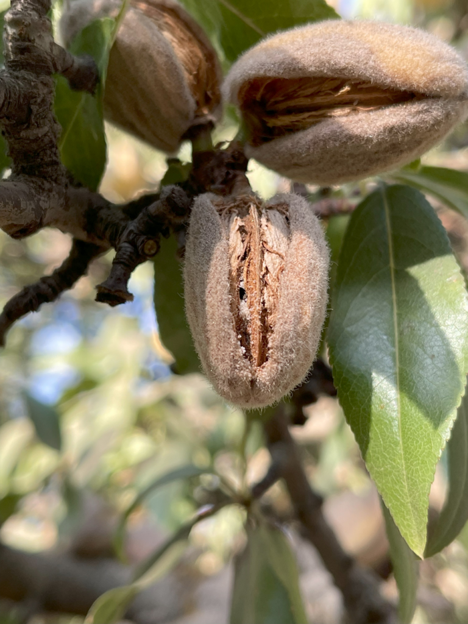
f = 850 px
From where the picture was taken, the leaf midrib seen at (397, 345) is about 13.7 cm away.
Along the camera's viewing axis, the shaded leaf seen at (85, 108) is 14.8 cm out.
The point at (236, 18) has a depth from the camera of 15.4 cm.
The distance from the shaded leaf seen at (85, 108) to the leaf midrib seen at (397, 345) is 6.8 cm.
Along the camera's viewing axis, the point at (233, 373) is 12.0 cm out.
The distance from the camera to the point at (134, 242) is 13.3 cm.
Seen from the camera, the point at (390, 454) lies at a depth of 12.9 cm.
